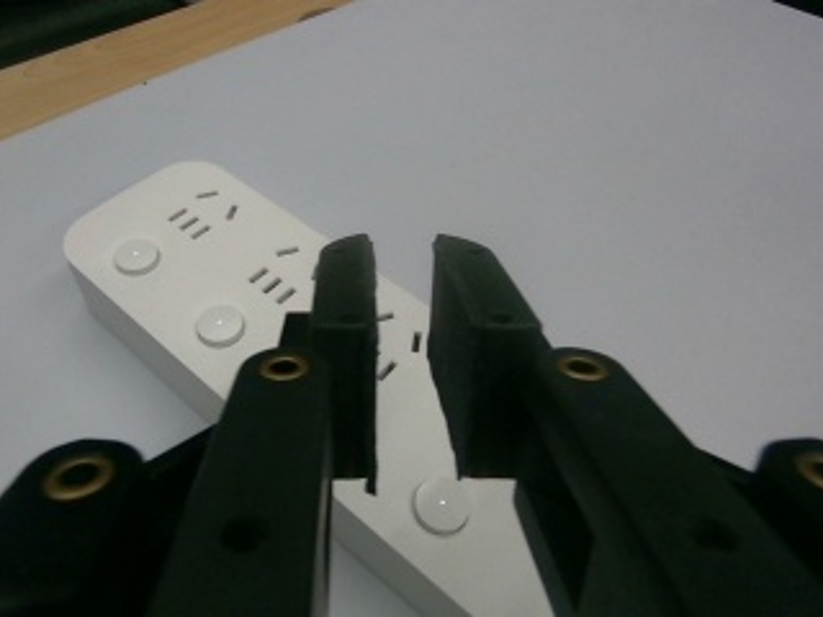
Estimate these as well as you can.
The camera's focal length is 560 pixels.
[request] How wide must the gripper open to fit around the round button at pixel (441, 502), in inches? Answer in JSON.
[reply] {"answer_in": 0.6}
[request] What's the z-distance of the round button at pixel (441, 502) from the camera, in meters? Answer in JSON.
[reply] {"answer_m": 0.145}
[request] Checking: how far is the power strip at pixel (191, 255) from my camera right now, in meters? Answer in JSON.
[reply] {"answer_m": 0.193}
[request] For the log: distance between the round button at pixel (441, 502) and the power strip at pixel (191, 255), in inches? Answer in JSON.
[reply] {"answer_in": 4.6}
